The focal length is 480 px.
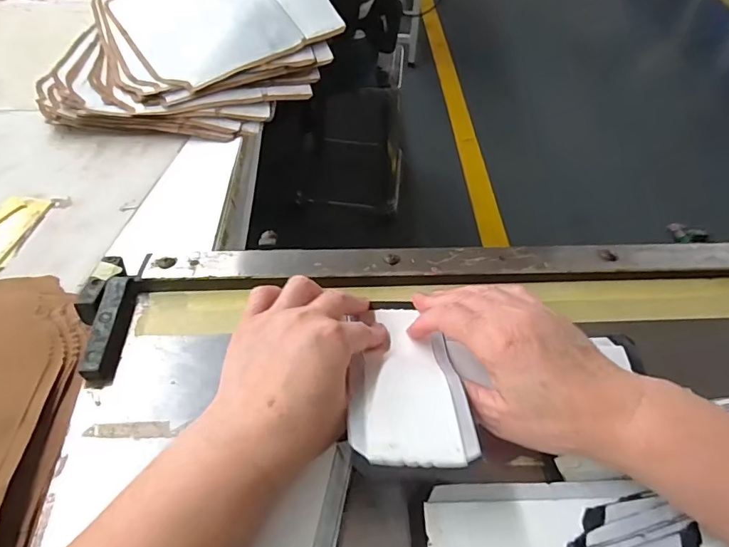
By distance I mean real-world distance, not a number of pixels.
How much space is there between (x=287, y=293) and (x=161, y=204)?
1.217ft

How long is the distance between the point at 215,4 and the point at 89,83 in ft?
0.827

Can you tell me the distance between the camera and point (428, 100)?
7.274 ft

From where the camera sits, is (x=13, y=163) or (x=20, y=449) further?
(x=13, y=163)

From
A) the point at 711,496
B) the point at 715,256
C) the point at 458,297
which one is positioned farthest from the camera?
the point at 715,256

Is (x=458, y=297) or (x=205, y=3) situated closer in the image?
(x=458, y=297)

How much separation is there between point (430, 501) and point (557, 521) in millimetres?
69

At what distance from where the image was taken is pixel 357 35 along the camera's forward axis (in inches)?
48.55

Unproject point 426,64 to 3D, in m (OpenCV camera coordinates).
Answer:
(0.301, -1.059, 2.396)

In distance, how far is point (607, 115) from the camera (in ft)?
7.422

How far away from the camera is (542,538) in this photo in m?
0.273

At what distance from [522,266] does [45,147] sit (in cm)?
68.4

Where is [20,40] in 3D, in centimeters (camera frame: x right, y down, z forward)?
(-68.3, -46.2, 87.9)

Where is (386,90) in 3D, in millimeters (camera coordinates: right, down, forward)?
(59, -549, 1409)

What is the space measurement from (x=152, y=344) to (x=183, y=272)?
0.201 feet

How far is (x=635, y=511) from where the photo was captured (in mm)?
279

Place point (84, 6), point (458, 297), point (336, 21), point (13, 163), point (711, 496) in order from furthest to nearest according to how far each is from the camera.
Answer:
point (84, 6), point (336, 21), point (13, 163), point (458, 297), point (711, 496)

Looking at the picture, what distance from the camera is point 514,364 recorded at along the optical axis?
11.20 inches

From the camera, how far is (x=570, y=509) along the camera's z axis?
0.281 m

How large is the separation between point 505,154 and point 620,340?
7.867 ft

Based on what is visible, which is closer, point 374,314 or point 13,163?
point 374,314

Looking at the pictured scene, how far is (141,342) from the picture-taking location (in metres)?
0.341

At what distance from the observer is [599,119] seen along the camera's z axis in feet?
7.507
